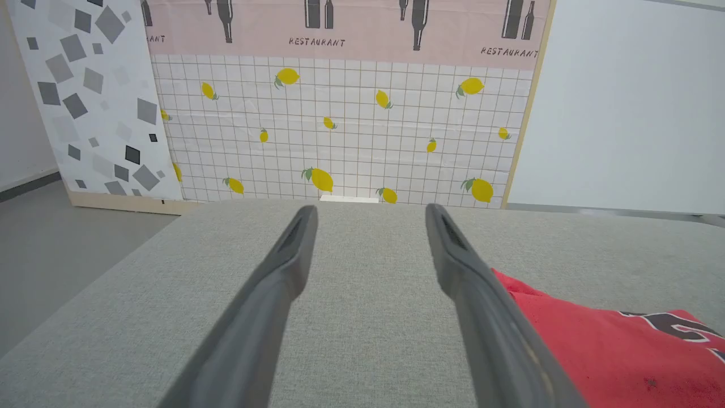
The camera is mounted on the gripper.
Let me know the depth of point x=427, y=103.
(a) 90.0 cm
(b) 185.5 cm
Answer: a
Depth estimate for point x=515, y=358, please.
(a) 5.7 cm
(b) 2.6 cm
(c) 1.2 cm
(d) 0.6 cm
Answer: a
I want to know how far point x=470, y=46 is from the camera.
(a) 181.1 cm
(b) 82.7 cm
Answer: b
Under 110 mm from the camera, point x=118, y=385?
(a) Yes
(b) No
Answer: b
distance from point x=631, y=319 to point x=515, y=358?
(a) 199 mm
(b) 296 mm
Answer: b
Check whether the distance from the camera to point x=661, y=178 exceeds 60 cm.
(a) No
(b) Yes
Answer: b
